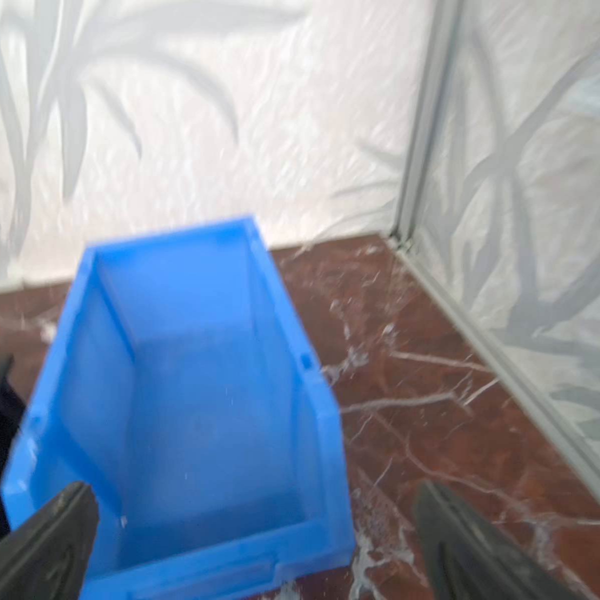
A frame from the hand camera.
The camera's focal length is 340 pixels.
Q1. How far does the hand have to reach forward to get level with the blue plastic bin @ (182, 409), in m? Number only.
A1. 0.165

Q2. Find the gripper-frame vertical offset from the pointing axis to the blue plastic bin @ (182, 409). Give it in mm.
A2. 124 down

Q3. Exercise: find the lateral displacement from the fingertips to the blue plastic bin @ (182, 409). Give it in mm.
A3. 65 left

